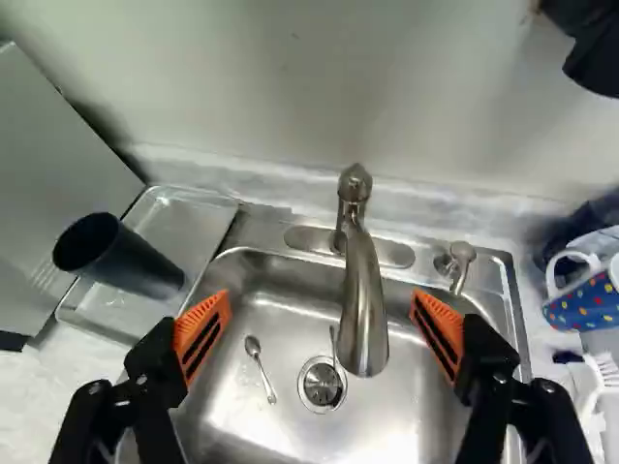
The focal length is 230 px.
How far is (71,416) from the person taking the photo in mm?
88

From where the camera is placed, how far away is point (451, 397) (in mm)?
409

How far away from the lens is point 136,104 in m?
0.446

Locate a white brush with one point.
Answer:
(593,378)

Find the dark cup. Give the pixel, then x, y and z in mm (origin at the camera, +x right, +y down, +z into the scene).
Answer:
[118,256], at (-252, 33, 313)

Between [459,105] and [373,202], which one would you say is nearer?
[459,105]

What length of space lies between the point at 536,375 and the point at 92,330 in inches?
28.93

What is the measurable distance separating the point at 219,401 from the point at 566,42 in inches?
31.45

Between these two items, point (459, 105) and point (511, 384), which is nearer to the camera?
point (511, 384)

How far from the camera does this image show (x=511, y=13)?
0.219 metres

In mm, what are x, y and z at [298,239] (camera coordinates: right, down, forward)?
(-22, 17, 480)

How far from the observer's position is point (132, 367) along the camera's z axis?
0.103m

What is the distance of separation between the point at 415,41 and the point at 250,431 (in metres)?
0.723

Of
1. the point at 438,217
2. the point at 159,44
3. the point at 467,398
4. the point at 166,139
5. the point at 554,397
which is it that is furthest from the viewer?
the point at 166,139

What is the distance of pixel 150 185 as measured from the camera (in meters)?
0.588

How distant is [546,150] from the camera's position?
1.038ft

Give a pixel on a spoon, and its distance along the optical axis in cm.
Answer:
(260, 368), 54.6 cm

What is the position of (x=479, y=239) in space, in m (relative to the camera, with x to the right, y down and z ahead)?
(0.339, 0.016, 0.448)

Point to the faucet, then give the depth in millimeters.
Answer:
(361, 300), 211 millimeters

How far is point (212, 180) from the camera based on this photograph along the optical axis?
0.535 meters

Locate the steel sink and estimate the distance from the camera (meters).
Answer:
(262, 320), 0.599 meters

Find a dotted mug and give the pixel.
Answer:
[584, 295]

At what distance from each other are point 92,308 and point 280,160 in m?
0.453
